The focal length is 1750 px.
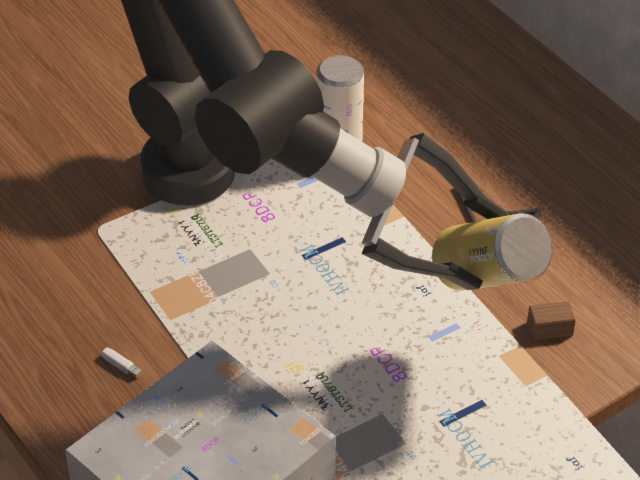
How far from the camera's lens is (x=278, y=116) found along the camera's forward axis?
1.579 m

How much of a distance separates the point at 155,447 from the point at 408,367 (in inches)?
11.83

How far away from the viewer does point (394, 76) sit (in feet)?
7.027

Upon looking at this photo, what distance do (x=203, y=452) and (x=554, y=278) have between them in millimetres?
471

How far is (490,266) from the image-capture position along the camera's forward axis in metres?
1.670

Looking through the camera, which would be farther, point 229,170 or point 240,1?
point 240,1

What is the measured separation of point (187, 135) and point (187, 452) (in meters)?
0.400

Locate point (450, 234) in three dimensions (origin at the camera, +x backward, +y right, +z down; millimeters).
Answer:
(-1739, 130, -5)

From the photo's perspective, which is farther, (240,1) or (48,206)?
(240,1)

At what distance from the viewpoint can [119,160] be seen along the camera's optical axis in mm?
2038

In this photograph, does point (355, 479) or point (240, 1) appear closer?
point (355, 479)

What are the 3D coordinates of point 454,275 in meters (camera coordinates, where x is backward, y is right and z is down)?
(-1.687, 0.130, 0.034)

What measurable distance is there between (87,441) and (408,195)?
521mm

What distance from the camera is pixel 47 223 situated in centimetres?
196.7

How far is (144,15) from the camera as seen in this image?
184.2cm

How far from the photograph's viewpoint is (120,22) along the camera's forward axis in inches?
87.11

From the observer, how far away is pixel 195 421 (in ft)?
5.533
